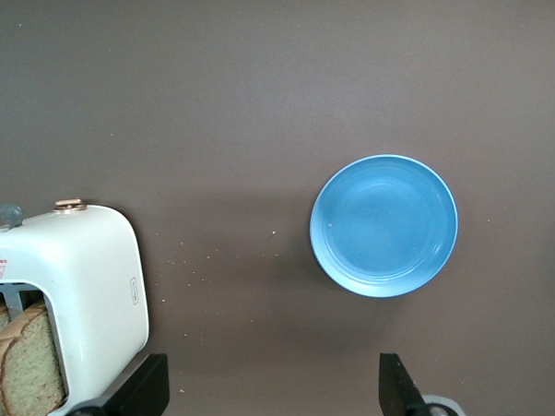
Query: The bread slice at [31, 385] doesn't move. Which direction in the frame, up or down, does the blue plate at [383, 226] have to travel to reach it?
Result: Down
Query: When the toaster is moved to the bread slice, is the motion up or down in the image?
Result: Down
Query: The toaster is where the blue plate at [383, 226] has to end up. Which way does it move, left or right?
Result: Left
